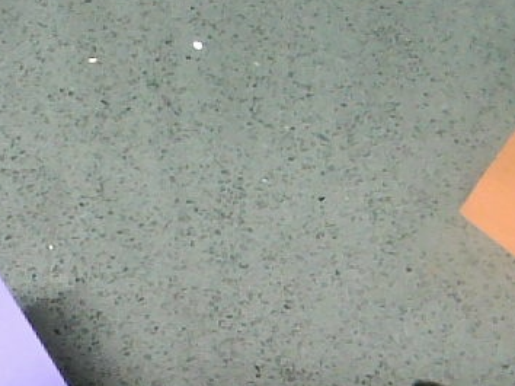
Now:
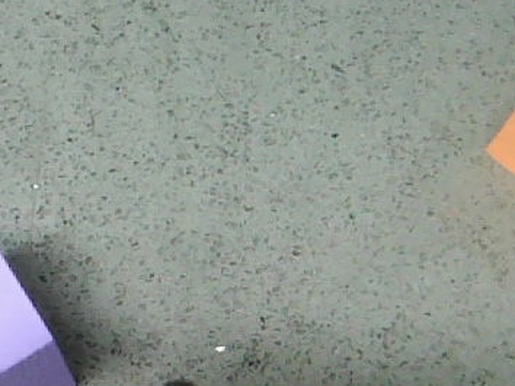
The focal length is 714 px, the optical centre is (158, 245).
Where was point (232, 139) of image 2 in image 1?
[228, 202]
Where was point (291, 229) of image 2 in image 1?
[282, 284]
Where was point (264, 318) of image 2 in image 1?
[258, 366]
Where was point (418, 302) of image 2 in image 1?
[398, 351]
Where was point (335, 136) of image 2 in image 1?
[321, 199]
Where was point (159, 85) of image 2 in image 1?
[162, 154]
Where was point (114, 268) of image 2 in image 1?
[122, 322]
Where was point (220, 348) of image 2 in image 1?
out of view
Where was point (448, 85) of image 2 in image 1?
[424, 152]
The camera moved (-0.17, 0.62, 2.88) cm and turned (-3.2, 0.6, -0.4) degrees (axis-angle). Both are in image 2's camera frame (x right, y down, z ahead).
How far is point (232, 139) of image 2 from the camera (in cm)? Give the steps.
Match in image 1: (228, 202)
Lens distortion: small
Without the rotation = (228, 202) rotated by (3.2, -0.6, 0.4) degrees = (221, 162)
Shift in y = 162 - 139 = 23 px
Pixels from centre = 162 - 245 = -83 px
Depth = (focal length · move down - pixels from centre · move ahead) / shift = (714 · 0.62 - (-83) · 2.88) / 23 = (442.68 - (-239.04)) / 23 = 681.72 / 23 = 29.6 cm
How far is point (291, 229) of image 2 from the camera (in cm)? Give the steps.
Match in image 1: (282, 284)
Lens distortion: small
Without the rotation = (282, 284) rotated by (3.2, -0.6, 0.4) degrees = (274, 245)
Shift in x = 274 - 291 = -17 px
Pixels from centre = 274 - 158 = 116 px
Depth = (focal length · move right - pixels from centre · move ahead) / shift = (714 · (-0.17) - 116 · 2.88) / (-17) = (-121.38 - 334.08) / (-17) = -455.46 / (-17) = 26.8 cm
